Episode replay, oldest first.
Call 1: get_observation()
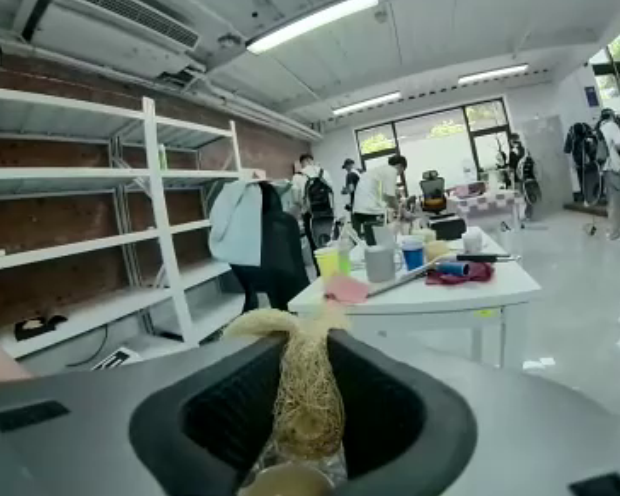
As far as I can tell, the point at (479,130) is 4.13 m from the camera.
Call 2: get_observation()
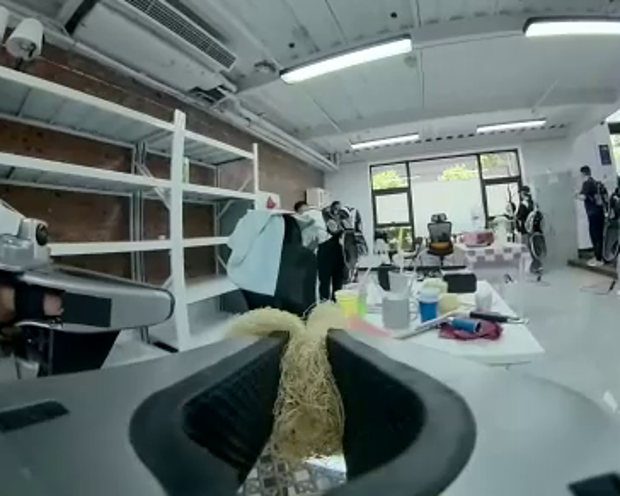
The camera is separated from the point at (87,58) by 1.35 m.
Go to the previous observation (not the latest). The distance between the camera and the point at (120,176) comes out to 1.40 m.
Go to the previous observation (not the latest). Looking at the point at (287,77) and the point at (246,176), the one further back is the point at (287,77).
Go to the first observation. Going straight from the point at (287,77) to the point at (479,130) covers 3.82 m.
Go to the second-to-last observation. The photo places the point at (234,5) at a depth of 1.62 m.
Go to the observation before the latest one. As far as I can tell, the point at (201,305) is 2.50 m from the camera.
